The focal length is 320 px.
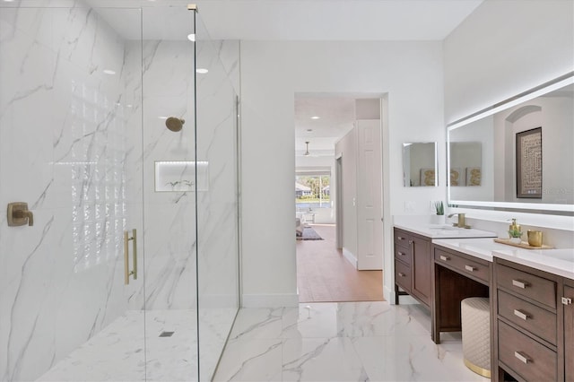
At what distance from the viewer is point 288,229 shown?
348 cm

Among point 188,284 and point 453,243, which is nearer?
point 188,284

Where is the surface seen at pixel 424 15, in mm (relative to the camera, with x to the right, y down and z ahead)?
(1287, -1639, 3018)

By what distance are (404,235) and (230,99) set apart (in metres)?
2.16

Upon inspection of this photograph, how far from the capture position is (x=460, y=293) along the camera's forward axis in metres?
2.63

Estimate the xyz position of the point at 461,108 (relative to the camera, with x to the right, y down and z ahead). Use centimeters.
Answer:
(173, -82, 320)

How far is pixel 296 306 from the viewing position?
3426mm

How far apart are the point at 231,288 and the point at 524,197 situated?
248 centimetres

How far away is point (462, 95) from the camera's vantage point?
319 centimetres

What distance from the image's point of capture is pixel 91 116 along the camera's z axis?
2039 mm

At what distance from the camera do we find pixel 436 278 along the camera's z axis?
2625mm

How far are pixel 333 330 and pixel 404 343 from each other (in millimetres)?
590

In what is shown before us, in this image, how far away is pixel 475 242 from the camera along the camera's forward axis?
2.45 meters

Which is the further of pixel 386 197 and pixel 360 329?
pixel 386 197

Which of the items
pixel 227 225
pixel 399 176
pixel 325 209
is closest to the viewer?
pixel 227 225

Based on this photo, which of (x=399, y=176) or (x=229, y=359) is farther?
(x=399, y=176)

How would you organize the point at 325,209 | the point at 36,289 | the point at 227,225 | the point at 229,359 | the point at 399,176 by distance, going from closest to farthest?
the point at 36,289, the point at 229,359, the point at 227,225, the point at 399,176, the point at 325,209

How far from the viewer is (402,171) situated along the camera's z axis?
11.5 feet

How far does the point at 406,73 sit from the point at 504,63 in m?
1.05

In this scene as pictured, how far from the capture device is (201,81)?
203 cm

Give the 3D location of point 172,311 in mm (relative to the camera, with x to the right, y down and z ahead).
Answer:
(-636, 671, 1796)

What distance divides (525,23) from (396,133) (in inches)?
55.2

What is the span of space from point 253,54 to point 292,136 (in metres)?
0.98
